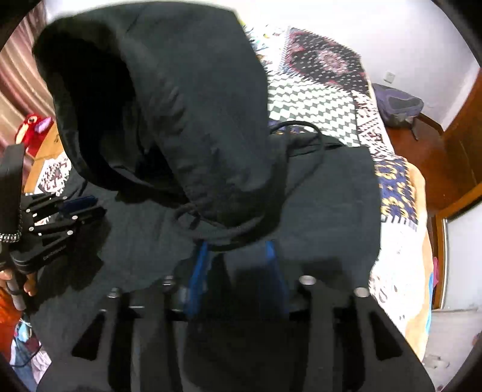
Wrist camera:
* **the black drawstring at (x=319, y=135) vs the spot at pixel (x=159, y=295) nearer:** the spot at pixel (x=159, y=295)
* **depth at the spot at pixel (x=325, y=291):** 69 millimetres
* **camera-nearest of the bed at (x=316, y=90) and the spot at pixel (x=342, y=304):** the spot at pixel (x=342, y=304)
* **distance from camera to the spot at pixel (x=371, y=279):** 130 millimetres
* **larger camera distance the spot at pixel (x=342, y=147) or the spot at pixel (x=329, y=303):** the spot at pixel (x=342, y=147)
* **Euclidean distance the black drawstring at (x=319, y=135) to the bed at (x=316, y=90):** 186 millimetres
